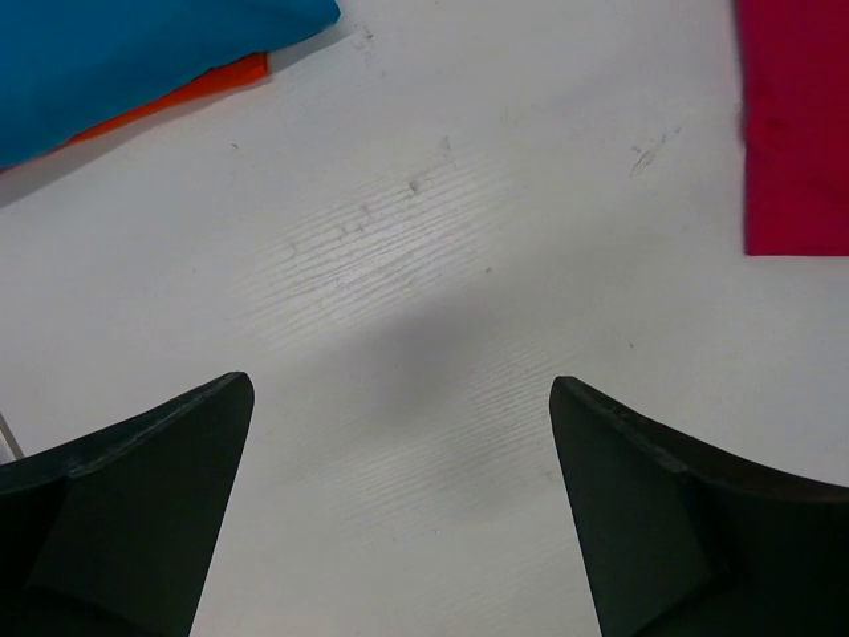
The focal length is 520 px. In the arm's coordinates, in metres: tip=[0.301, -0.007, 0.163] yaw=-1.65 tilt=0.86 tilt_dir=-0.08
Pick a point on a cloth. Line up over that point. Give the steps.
Cloth: at (793, 40)
Going straight down, the gripper lands at: (409, 350)
Error right in the image ≈ 0.204 m
Error up in the image ≈ 0.167 m
Image right, in the arm's axes = (cos(yaw), sin(yaw)) = (cos(-1.65), sin(-1.65)) = (-0.079, -0.997)
Image up, in the arm's axes = (-sin(yaw), cos(yaw)) = (0.997, -0.079)
Move = error right × image right + error up × image up = 0.204 × (-0.079, -0.997) + 0.167 × (0.997, -0.079) = (0.150, -0.217) m
Target = tip + move = (0.301, -0.007) + (0.150, -0.217) = (0.451, -0.224) m
Distance to move = √(0.150² + (-0.217)²) = 0.264 m
Lined up already (within 0.02 m)? 0.264 ≥ 0.02, so no
